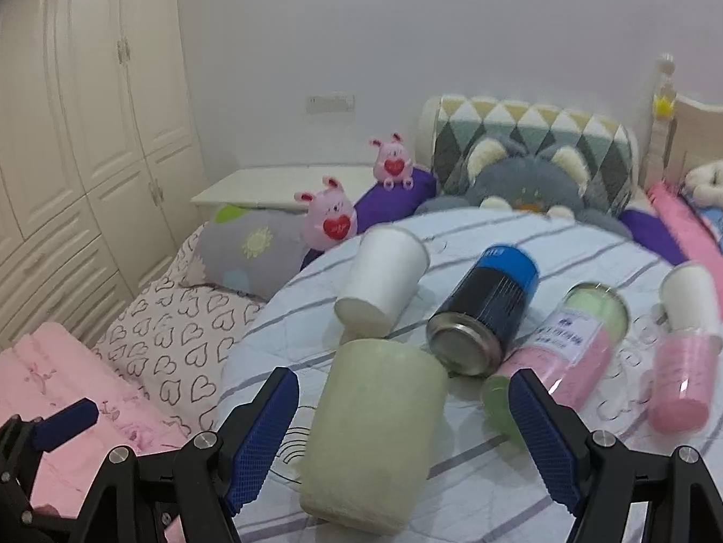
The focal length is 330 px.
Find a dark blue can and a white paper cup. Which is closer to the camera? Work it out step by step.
Dark blue can: pixel (486, 314), depth ~ 22.7 cm
White paper cup: pixel (381, 284), depth ~ 27.0 cm
Compare the depths: 22.7 < 27.0
Answer: dark blue can
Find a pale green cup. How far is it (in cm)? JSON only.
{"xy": [373, 430], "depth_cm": 15.7}
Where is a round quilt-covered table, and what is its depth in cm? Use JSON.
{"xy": [516, 537], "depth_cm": 15.1}
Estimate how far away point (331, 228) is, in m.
0.621
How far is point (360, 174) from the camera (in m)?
1.287
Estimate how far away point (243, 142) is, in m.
1.447
